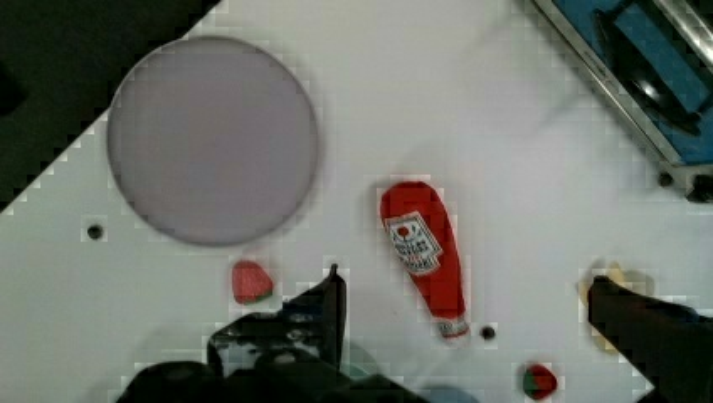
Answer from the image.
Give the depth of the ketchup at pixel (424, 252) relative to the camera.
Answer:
It's 55.7 centimeters away.
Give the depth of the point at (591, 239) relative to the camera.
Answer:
It's 60.0 centimeters away.
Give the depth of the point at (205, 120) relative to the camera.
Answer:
It's 54.2 centimeters away.
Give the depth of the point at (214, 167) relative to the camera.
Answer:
It's 54.7 centimeters away.
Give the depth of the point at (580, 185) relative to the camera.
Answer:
It's 60.1 centimeters away.
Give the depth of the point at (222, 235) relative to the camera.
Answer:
It's 55.4 centimeters away.
